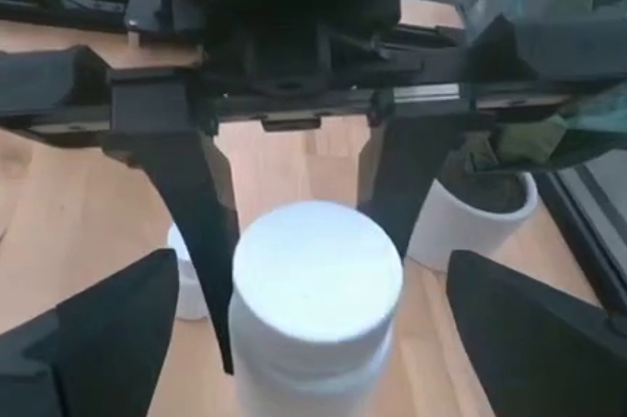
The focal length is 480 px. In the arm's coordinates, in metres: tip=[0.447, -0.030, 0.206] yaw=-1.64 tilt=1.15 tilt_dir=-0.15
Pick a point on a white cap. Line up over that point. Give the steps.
White cap: at (317, 262)
Going straight down, the gripper lands at: (312, 285)
Gap right in the picture ≈ -0.002 m
Gap up in the picture ≈ -0.003 m
Picture right, in the arm's axes = (cos(yaw), sin(yaw)) = (cos(-1.64), sin(-1.64)) = (-0.069, -0.998)
Picture up, in the arm's axes = (-sin(yaw), cos(yaw)) = (0.998, -0.069)
Move = gap right * picture right + gap up * picture up = -0.002 * (-0.069, -0.998) + (-0.003) * (0.998, -0.069) = (-0.003, 0.002) m
Goal = tip + move = (0.447, -0.030) + (-0.003, 0.002) = (0.444, -0.028) m
Distance to move = sqrt((-0.003)^2 + 0.002^2) = 0.004 m
Lined up before moving (within 0.02 m)? 0.004 < 0.02, so yes
